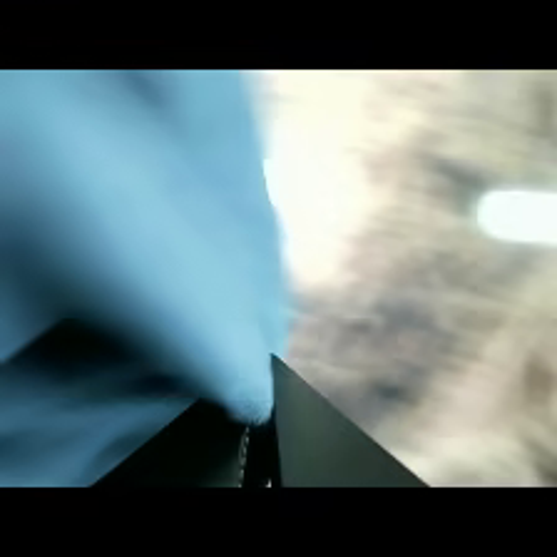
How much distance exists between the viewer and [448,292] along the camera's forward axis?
1.041 feet

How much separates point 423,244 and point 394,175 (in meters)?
0.040

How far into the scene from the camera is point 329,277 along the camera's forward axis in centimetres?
28.3

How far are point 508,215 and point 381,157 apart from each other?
92 millimetres

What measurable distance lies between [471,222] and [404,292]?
5.8 centimetres

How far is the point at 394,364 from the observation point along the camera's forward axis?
0.304m

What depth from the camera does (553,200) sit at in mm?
350

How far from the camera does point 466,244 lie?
0.321 metres

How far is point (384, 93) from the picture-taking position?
29.4 centimetres

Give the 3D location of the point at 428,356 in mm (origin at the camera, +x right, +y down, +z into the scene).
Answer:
(89, 36, 314)

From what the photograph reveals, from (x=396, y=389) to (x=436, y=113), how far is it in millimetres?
144

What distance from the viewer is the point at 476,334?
32.8 cm

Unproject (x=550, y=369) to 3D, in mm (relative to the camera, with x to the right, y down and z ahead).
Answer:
(174, 49, 356)

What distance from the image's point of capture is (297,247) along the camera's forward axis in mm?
275

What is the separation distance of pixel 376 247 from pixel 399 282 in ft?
0.074

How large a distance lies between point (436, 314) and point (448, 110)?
0.108m

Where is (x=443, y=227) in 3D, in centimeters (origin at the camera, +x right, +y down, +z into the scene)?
(9.7, -3.2, 31.4)

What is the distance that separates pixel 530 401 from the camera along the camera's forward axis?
35.0cm
